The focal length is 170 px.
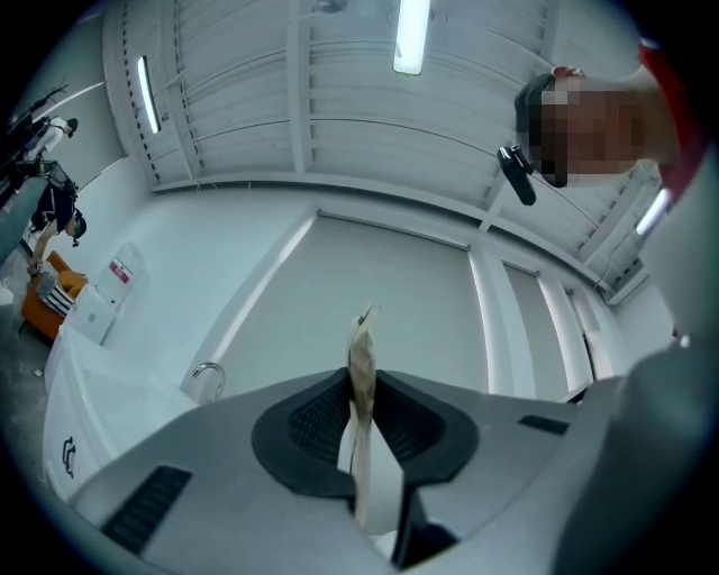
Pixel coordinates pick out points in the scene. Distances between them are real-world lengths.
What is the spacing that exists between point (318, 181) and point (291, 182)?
0.477 meters

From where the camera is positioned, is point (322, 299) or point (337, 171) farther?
point (337, 171)

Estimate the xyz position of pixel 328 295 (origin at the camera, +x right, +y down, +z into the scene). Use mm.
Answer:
(-201, 59, 1064)

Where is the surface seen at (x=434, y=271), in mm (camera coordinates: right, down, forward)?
(598, -126, 1301)

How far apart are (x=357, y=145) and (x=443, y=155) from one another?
790mm

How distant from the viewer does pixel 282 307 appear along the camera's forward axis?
0.978 metres

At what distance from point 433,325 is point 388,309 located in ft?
1.009

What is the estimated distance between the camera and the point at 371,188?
1446mm

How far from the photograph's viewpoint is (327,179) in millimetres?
1451

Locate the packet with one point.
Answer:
(361, 357)

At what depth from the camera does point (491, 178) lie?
1.209 meters

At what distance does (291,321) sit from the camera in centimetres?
93.0

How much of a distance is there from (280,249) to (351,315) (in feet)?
2.318

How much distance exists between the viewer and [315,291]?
1.073 m

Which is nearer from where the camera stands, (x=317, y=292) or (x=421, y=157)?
(x=317, y=292)

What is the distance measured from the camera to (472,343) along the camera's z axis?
962 mm

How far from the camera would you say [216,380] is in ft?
2.191

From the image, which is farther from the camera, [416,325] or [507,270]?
[507,270]
